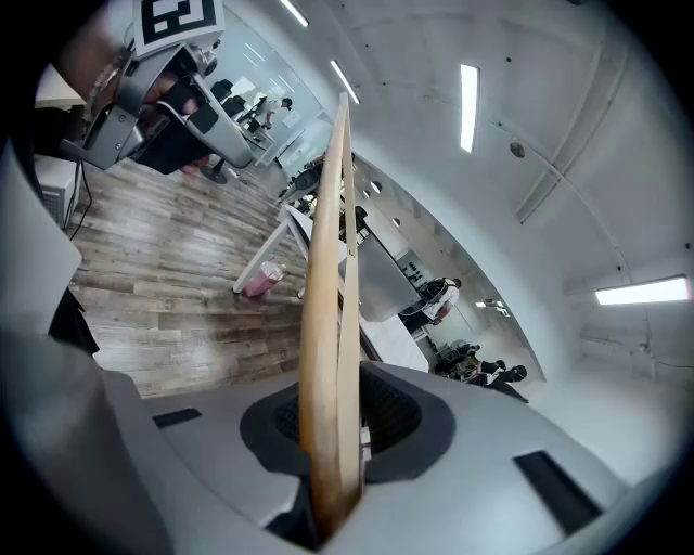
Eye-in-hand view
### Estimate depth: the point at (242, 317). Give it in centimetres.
118.5 centimetres

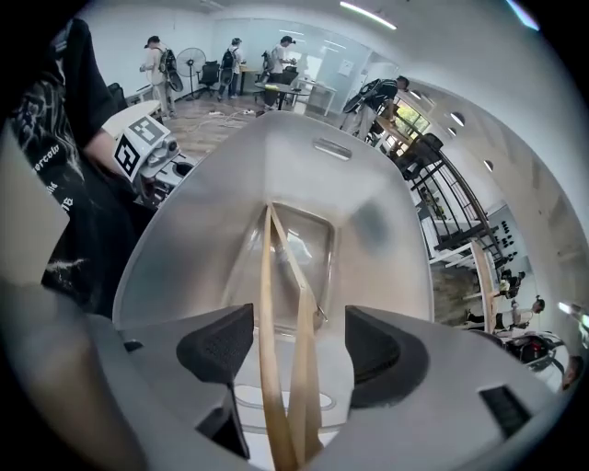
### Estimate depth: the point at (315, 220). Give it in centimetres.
40.5 centimetres

